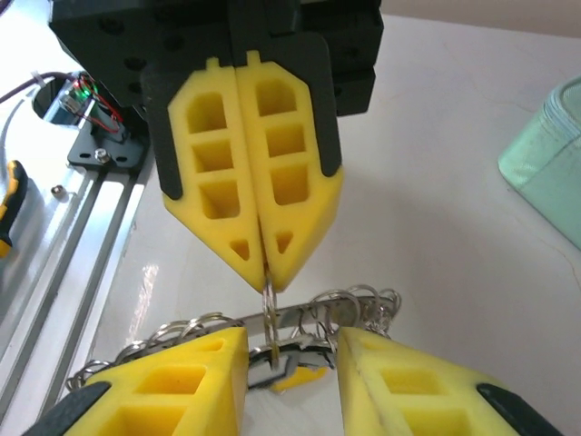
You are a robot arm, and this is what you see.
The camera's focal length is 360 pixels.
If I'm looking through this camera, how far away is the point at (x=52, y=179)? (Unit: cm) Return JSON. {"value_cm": 33.2}
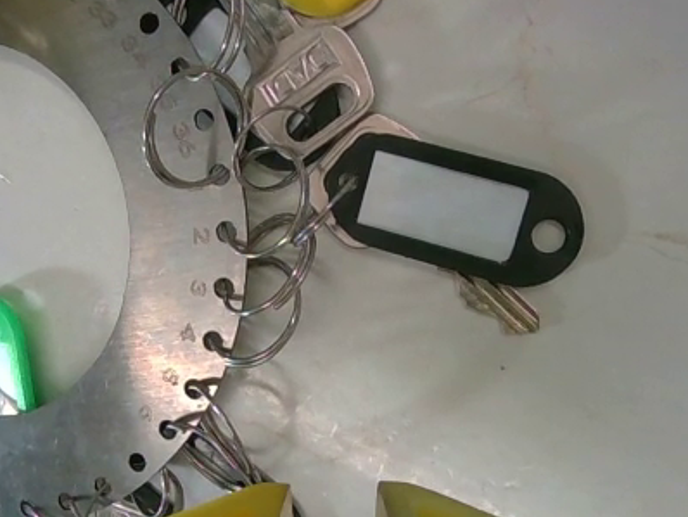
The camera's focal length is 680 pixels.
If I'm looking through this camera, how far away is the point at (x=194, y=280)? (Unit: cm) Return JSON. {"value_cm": 14.5}
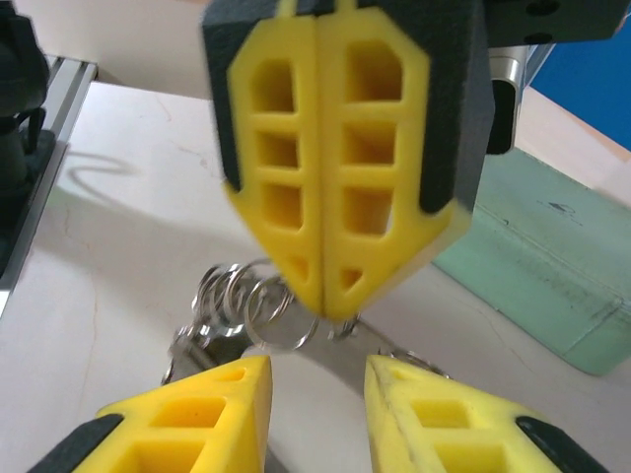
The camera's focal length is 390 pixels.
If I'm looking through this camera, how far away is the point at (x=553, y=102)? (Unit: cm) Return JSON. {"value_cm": 68.6}
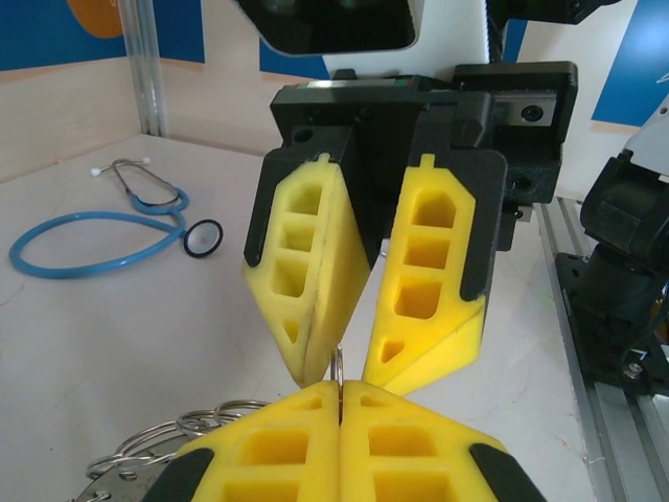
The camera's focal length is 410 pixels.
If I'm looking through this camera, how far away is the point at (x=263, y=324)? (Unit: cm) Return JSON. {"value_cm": 35.6}
